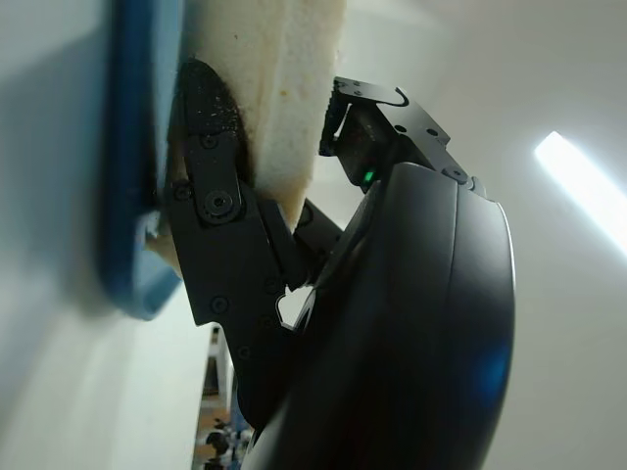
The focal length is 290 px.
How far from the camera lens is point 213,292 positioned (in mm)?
71

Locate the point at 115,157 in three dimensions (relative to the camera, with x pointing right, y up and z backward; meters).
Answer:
(-0.061, 0.024, -0.096)

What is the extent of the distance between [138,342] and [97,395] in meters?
0.039

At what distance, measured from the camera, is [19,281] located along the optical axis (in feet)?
0.225

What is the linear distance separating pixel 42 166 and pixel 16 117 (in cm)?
1.4

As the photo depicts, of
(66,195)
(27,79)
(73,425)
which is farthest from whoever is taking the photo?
(73,425)

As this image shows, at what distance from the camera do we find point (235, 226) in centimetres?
7.3

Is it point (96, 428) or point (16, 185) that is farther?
point (96, 428)

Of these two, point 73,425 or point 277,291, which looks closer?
point 277,291

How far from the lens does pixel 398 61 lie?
3.199 m

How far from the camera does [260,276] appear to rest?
0.072m

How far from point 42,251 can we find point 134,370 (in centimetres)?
11.0

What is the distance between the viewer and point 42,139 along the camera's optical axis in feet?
0.227

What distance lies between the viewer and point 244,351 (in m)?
0.069

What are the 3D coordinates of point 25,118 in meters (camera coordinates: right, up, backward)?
(-0.061, 0.024, -0.063)

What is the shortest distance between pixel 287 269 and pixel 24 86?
70mm

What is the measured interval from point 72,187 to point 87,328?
5.2 cm

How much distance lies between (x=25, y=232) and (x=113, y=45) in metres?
0.060

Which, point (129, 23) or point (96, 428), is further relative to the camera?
point (96, 428)

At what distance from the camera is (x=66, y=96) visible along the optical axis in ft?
0.242

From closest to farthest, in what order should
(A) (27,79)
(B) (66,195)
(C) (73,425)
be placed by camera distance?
(A) (27,79) < (B) (66,195) < (C) (73,425)

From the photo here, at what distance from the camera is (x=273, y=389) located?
0.067 m

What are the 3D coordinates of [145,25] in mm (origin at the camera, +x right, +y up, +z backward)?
(-47, 61, -87)
